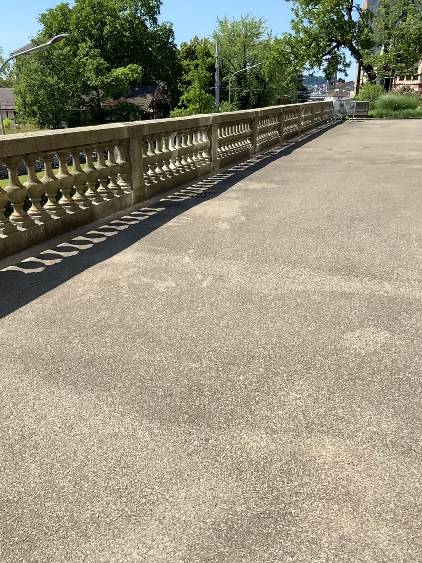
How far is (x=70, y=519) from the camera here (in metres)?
1.73

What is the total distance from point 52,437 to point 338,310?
2139 mm

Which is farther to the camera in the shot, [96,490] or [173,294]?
[173,294]

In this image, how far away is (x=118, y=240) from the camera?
4973 mm

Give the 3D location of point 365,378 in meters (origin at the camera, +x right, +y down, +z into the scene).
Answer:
(0.86, 0.57, 2.60)

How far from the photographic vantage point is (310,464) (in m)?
2.00

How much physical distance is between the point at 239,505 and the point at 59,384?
1.21 m

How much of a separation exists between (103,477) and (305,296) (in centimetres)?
217

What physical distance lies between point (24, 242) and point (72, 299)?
64.7 inches

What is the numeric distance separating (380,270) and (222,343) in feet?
6.12

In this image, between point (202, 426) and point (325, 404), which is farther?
point (325, 404)

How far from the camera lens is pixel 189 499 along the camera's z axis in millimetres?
1826

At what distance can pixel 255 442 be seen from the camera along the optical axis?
2121 millimetres

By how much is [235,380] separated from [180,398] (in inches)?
13.2

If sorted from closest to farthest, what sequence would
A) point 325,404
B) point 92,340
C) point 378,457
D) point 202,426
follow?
point 378,457, point 202,426, point 325,404, point 92,340

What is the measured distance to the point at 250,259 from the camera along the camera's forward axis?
4.38 meters

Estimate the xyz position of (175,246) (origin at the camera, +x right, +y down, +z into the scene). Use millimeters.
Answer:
(-347, -294, 4750)

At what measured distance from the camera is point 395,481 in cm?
191

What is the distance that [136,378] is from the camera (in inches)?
102

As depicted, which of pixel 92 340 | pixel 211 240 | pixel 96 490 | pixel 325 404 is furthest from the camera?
pixel 211 240

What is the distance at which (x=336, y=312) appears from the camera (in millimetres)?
3373

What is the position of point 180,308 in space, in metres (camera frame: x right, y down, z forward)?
(-0.22, 0.24, 3.44)

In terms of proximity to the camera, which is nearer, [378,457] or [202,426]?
[378,457]
